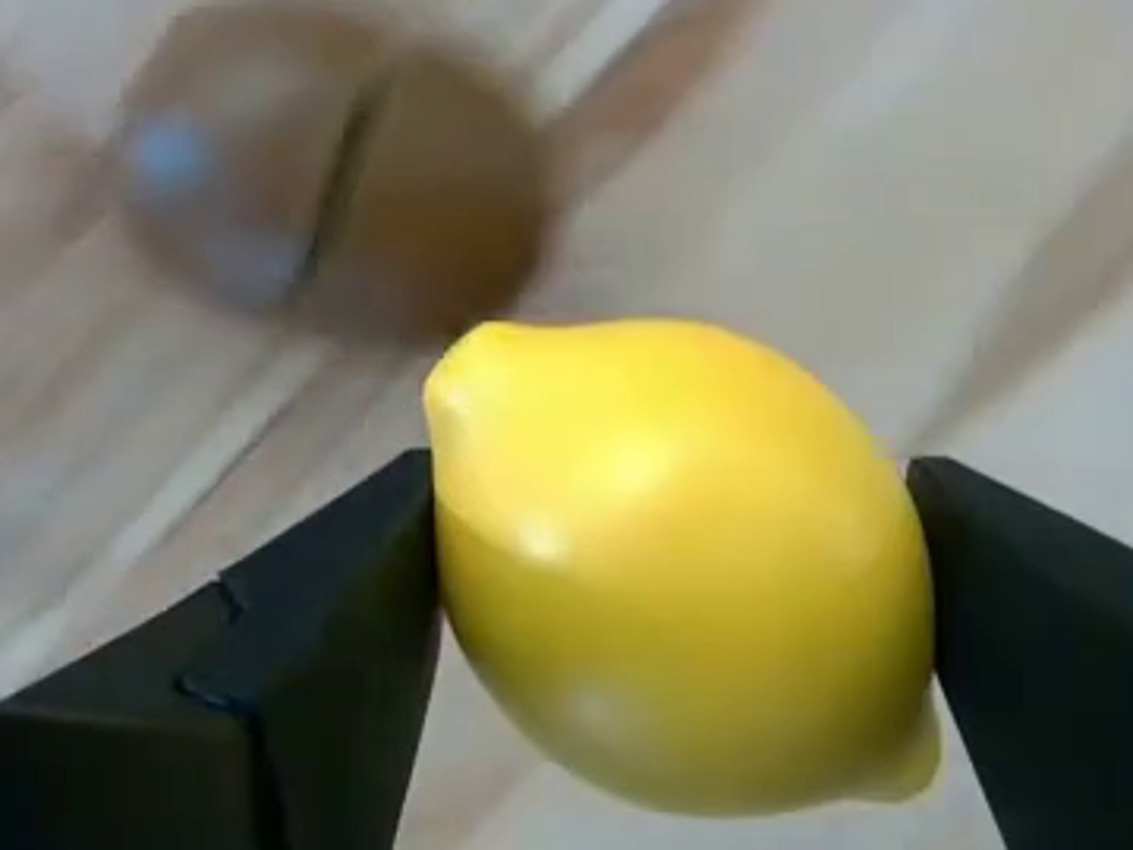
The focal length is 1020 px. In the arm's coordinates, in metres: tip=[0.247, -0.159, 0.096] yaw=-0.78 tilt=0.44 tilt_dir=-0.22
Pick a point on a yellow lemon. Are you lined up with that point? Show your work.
Yellow lemon: at (684, 555)
Spot straight below the gripper: (670, 509)
Error right in the picture: about -0.011 m
Error up in the picture: about 0.004 m
Picture right, in the arm's axes = (cos(yaw), sin(yaw)) = (cos(-0.78), sin(-0.78)) = (0.711, -0.703)
Picture up, in the arm's axes = (-sin(yaw), cos(yaw)) = (0.703, 0.711)
Move = error right * picture right + error up * picture up = -0.011 * (0.711, -0.703) + 0.004 * (0.703, 0.711) = (-0.005, 0.011) m
Goal = tip + move = (0.247, -0.159) + (-0.005, 0.011) = (0.242, -0.148) m
Length of the move = sqrt((-0.005)^2 + 0.011^2) = 0.012 m
Lined up (within 0.02 m)? 0.012 < 0.02, so yes
